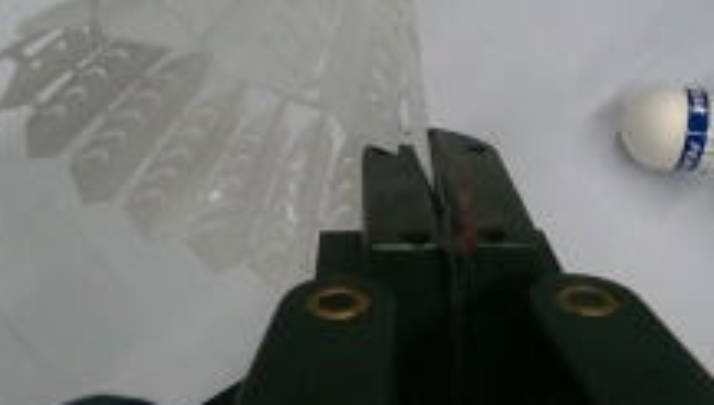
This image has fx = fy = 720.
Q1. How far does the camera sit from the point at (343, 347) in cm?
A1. 7.1

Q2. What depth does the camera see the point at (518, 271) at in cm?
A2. 8.7

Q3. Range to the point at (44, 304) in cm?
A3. 19.6

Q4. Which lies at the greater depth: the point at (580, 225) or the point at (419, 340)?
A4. point at (580, 225)

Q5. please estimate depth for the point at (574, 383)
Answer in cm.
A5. 6.6

